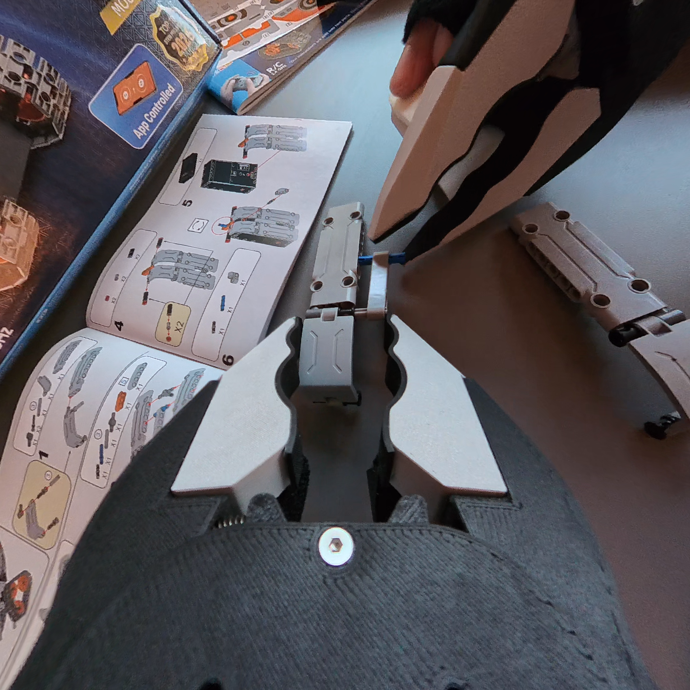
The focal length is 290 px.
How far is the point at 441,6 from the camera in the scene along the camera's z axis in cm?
10.3

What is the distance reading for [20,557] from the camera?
0.494 feet

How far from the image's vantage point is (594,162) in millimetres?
158

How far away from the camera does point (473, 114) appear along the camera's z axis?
107 mm

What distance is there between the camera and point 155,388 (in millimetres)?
150

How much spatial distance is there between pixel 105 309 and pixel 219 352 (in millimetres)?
88

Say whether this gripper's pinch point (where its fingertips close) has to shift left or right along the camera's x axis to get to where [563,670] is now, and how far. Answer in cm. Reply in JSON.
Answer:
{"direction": "right", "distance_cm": 2.9}

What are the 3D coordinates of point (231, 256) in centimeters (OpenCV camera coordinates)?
(-7.0, -5.5, 17.7)

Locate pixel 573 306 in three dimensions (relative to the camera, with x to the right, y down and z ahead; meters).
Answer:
(0.110, -0.019, 0.140)

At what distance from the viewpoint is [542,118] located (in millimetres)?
119

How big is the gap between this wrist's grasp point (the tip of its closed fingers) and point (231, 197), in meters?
0.12

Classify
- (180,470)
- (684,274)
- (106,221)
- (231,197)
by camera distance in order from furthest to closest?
(231,197), (106,221), (684,274), (180,470)

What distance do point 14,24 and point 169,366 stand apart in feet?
0.57

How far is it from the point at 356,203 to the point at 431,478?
0.15 metres

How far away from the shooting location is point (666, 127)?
15.6 centimetres

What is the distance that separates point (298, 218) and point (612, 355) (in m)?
0.18

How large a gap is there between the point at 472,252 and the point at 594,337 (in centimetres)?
7.0

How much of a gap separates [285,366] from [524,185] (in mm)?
139

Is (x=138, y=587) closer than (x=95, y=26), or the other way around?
(x=138, y=587)

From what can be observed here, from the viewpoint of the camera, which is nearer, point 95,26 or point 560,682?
point 560,682

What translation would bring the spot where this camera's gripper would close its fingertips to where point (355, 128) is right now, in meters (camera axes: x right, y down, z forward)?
(0.008, -0.133, 0.044)

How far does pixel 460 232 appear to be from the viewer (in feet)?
0.46

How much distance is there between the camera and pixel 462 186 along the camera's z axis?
0.459 ft

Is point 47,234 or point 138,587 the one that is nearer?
point 138,587

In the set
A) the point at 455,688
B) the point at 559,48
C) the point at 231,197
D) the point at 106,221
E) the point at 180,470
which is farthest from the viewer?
the point at 231,197

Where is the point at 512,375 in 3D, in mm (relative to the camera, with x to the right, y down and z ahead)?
(79, 14, 137)

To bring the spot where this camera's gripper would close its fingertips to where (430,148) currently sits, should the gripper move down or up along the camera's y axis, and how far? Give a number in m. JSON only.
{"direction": "up", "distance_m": 0.062}
